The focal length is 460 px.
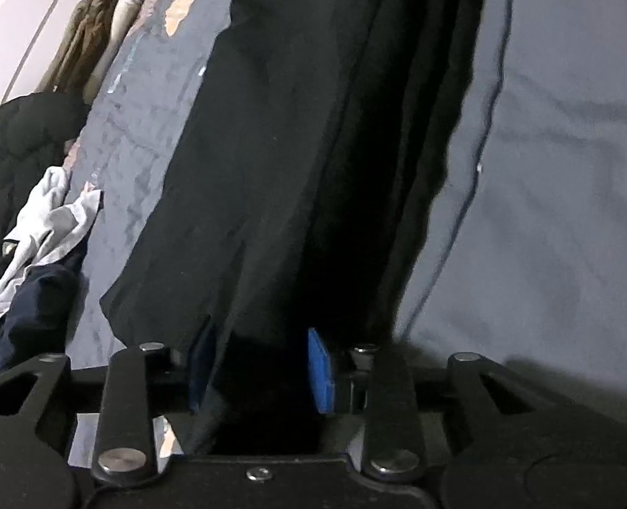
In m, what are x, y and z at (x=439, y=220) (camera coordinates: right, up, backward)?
(0.045, 0.011, -0.162)

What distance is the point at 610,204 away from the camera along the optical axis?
0.113m

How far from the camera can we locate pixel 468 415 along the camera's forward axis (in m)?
0.077

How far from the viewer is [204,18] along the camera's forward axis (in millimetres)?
561

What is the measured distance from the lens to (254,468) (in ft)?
0.208

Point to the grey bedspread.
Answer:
[621,114]

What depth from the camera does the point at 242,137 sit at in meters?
0.260

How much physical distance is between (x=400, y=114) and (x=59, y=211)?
56.9cm

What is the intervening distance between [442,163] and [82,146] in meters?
1.063

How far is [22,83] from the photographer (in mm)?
1374

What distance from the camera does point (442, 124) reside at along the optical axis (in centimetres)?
16.9

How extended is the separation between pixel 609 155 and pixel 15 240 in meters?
1.063

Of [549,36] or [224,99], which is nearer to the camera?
[549,36]

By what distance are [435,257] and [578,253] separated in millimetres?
52

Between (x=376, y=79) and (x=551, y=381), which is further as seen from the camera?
(x=376, y=79)

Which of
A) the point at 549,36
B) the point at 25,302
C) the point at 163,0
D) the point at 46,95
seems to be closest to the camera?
the point at 549,36

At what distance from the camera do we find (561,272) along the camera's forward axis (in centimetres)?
12.2

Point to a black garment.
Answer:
[310,84]

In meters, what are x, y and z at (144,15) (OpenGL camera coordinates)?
(-0.472, 0.681, -1.139)
